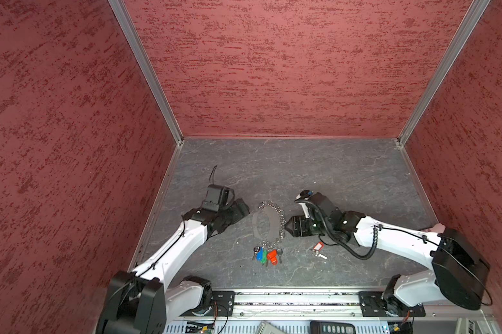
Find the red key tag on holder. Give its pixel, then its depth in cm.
(272, 255), 85.4 cm
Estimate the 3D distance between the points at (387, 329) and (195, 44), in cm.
117.8
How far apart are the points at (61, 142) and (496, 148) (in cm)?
124.7
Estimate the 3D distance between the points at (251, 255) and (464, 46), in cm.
110.3
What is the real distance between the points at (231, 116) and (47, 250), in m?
0.806
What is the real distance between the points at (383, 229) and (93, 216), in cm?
81.6
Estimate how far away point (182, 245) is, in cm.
51.2
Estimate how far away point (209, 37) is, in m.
0.872
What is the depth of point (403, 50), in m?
0.916
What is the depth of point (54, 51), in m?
0.580
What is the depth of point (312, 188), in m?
1.042
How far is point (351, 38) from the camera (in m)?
0.873
